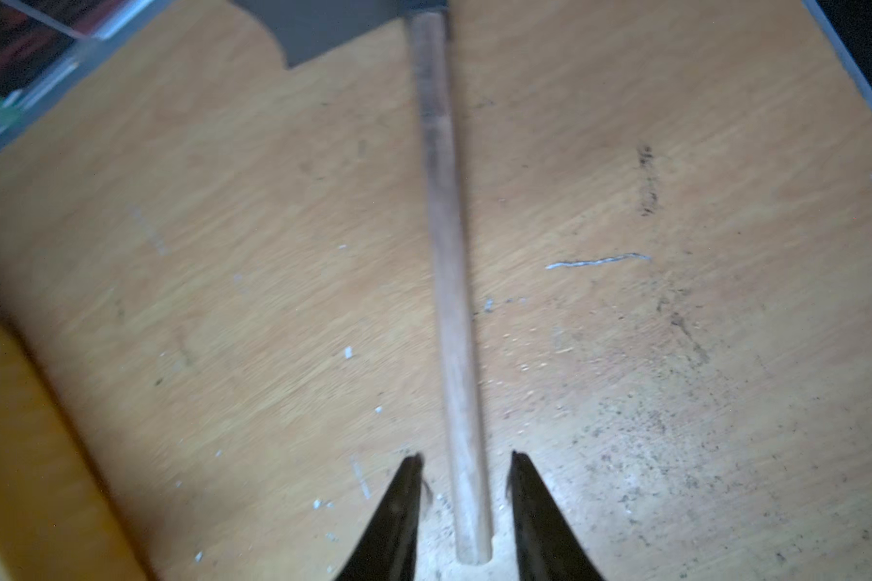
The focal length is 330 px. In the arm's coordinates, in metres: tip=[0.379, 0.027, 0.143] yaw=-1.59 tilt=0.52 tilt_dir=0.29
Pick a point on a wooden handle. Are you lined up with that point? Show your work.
Wooden handle: pixel (427, 22)
Spot straight below the gripper: (491, 373)
Offset right in the picture ≈ -0.038 m
Offset up in the picture ≈ 0.207 m
Picture right, in the arm's axes = (cos(yaw), sin(yaw)) = (cos(-1.59), sin(-1.59)) = (-0.019, -1.000)
Picture up, in the arm's axes = (-sin(yaw), cos(yaw)) = (1.000, -0.019)
Move = offset right × picture right + offset up × picture up = -0.038 × (-0.019, -1.000) + 0.207 × (1.000, -0.019) = (0.208, 0.034) m
Goal = tip + move = (0.379, 0.027) + (0.208, 0.034) = (0.587, 0.061) m
Distance to move = √(0.208² + 0.034²) = 0.211 m
Lined up (within 0.02 m)? 0.211 ≥ 0.02, so no
